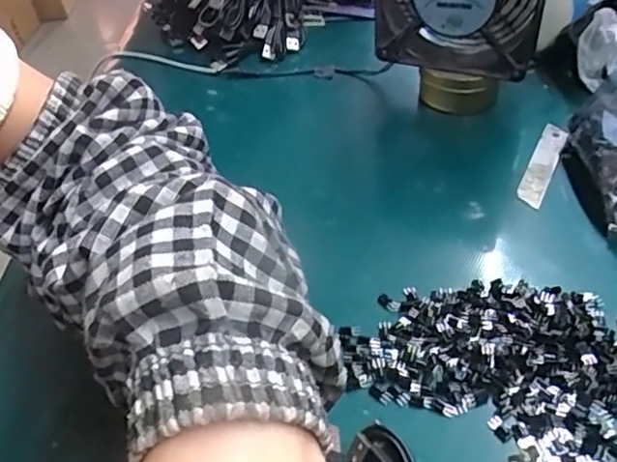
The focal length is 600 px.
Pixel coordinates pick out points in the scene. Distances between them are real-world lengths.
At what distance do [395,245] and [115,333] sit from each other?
0.424 meters

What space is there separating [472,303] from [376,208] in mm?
237

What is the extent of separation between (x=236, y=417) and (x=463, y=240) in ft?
1.318

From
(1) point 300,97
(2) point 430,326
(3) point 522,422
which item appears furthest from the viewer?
(1) point 300,97

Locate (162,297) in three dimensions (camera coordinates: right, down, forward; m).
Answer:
(-0.042, 0.019, 0.171)

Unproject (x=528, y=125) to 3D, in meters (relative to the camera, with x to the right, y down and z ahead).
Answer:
(0.164, -0.079, 0.443)

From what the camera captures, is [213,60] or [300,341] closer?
[300,341]

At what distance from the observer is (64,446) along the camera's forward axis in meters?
0.296

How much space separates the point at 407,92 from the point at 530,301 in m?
0.236

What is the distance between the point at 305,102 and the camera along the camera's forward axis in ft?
1.729

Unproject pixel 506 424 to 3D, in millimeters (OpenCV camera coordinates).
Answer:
(94, 92, 282)

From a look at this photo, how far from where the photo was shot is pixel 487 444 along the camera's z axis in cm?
28.0

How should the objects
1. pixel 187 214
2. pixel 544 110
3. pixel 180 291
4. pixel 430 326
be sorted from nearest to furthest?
pixel 180 291
pixel 187 214
pixel 430 326
pixel 544 110

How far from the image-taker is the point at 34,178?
28.3 cm

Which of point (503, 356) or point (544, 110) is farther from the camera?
point (544, 110)

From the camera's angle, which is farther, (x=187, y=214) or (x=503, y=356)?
(x=503, y=356)

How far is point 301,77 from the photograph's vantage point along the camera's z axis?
541 mm

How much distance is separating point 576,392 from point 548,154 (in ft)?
0.641

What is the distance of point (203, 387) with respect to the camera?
16.1 centimetres

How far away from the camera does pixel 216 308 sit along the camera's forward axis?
16.9cm

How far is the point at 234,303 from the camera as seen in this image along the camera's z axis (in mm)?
173

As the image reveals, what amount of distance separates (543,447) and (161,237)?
0.201 meters

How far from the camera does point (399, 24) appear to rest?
18.22 inches
